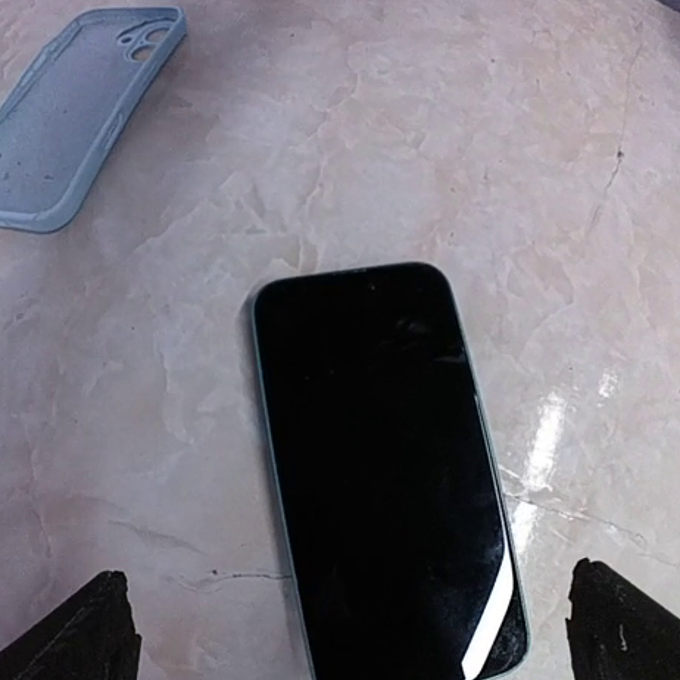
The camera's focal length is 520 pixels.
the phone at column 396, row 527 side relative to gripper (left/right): right
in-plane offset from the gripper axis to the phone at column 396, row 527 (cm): right by 1.6, down by 3.6
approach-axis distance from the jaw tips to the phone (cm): 5.5
